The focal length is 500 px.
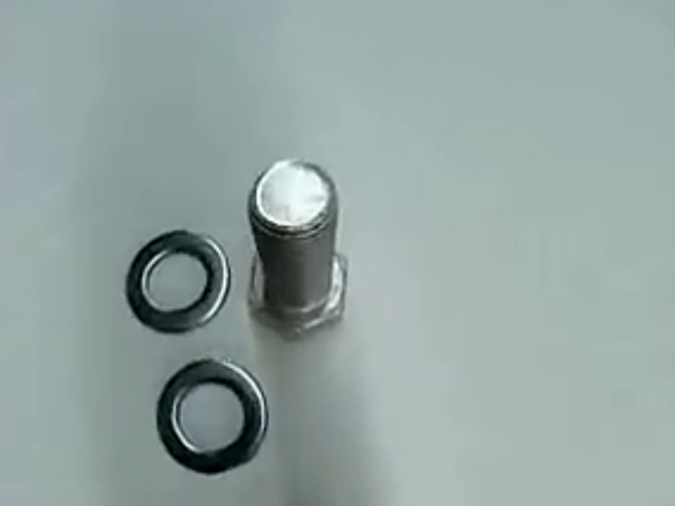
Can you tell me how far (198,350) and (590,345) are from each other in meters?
0.138

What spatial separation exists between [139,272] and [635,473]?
0.193 metres

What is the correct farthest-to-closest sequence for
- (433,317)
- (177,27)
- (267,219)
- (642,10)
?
(642,10) → (177,27) → (433,317) → (267,219)

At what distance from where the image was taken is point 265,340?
159 mm

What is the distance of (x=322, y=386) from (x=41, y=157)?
0.495 feet

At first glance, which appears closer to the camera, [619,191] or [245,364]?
[245,364]

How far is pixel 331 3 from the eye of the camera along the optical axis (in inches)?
8.78

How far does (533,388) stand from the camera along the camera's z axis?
0.157 metres

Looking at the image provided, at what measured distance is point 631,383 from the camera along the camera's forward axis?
0.160 metres

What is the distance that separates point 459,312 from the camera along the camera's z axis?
0.544 feet

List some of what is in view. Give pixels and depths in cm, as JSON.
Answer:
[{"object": "white worktop", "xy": [652, 279], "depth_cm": 17.7}, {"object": "threaded stud", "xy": [293, 241], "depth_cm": 10.3}]

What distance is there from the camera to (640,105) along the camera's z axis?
21.4 cm

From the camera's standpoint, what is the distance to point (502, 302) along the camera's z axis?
168 mm

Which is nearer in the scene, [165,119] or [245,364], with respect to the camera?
[245,364]

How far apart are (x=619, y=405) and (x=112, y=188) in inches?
8.06

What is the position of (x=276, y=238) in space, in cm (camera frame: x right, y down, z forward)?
(-1.2, -0.3, 10.3)

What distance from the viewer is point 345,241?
0.174m

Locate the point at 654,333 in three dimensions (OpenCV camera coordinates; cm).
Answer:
(12.5, 2.4, 16.8)
